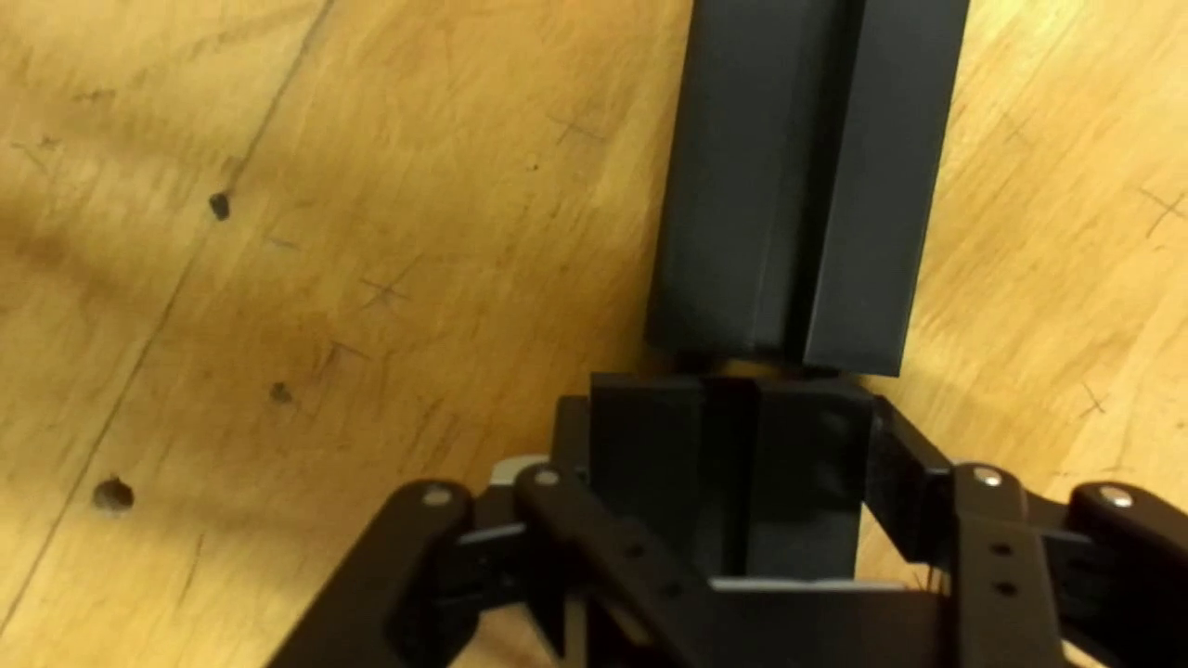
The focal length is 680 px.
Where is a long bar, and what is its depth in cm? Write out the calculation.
Location: (742, 186)
Endpoints: (671, 154), (933, 193)
Size in pixels = √((933 - 671)² + (193 - 154)²) = 265 px
Physical size ≈ 6.7 cm
Depth = focal length × physical size / size in pixels = 680 × 6.7 / 265 = 17.2 cm
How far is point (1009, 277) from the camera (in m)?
0.185
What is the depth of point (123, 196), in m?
0.161
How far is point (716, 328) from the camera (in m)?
0.174
